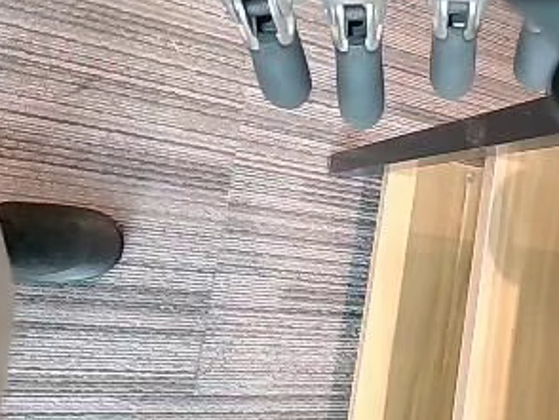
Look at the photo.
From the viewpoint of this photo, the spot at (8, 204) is 516 mm away.
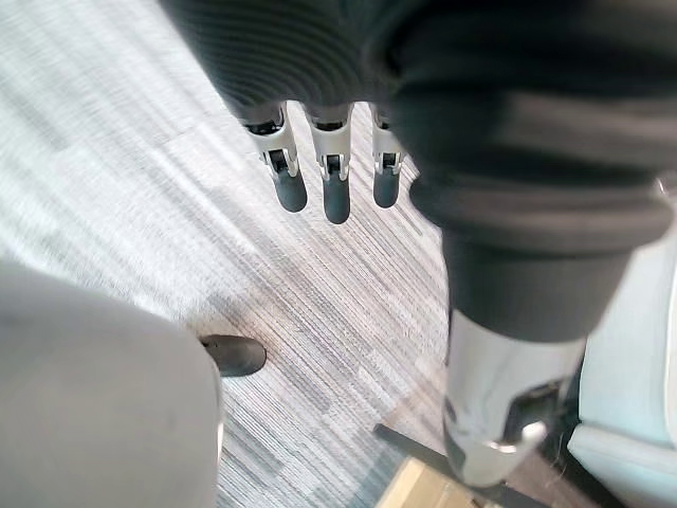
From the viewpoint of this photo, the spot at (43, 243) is 448 mm away.
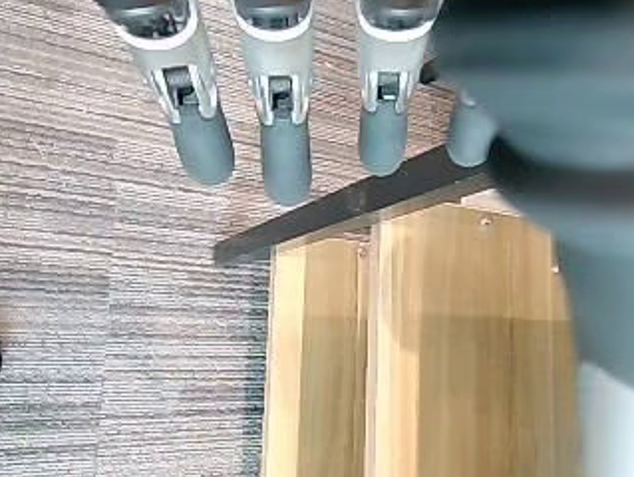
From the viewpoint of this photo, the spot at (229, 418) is 595 mm away.
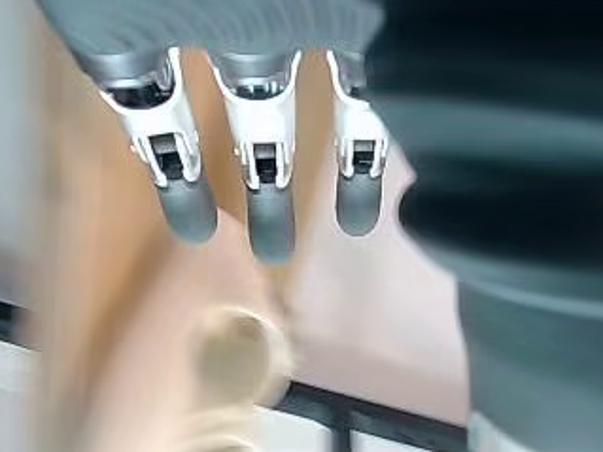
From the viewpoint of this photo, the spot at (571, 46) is 45 mm away.
